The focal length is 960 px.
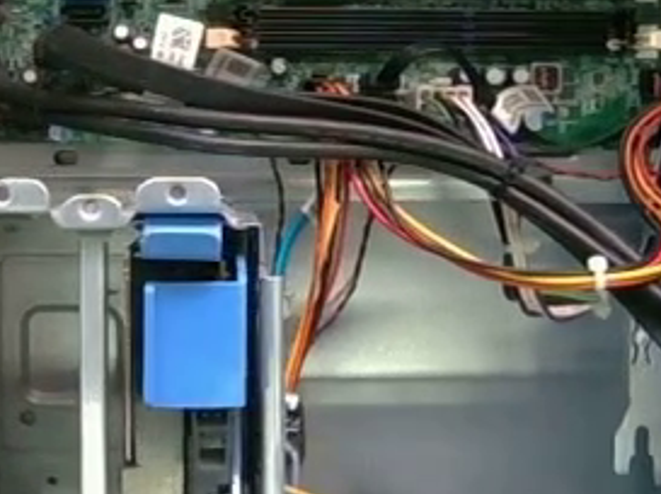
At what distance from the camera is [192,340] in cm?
19.9

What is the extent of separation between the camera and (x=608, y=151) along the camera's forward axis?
35.2 cm

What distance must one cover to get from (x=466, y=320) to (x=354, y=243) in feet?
0.169

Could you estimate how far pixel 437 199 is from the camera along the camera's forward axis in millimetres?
364

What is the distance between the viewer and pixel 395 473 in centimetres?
36.9

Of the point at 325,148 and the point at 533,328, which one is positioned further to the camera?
the point at 533,328

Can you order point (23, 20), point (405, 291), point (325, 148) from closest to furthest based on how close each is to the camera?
point (325, 148)
point (23, 20)
point (405, 291)

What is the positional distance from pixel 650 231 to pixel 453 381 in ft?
0.298

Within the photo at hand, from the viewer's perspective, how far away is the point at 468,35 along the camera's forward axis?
1.101 feet

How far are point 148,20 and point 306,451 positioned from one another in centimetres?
16.9

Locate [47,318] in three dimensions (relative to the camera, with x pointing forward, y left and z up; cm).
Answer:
(34.8, 10.4, -2.6)

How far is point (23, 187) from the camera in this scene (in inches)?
7.54

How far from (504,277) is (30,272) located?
0.175 metres

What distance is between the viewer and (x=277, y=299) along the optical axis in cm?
21.1

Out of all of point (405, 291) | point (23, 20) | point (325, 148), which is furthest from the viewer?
point (405, 291)

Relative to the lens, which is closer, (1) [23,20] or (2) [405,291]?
(1) [23,20]

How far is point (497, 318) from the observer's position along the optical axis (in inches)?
14.56

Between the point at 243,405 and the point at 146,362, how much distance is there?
24 mm

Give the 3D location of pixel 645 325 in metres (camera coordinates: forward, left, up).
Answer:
(0.276, -0.087, -0.022)

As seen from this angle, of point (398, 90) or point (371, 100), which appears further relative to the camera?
point (398, 90)

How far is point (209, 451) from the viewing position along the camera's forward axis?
8.22 inches

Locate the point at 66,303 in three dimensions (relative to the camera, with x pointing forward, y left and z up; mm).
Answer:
(349, 97, -21)

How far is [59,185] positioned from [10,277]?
0.039m
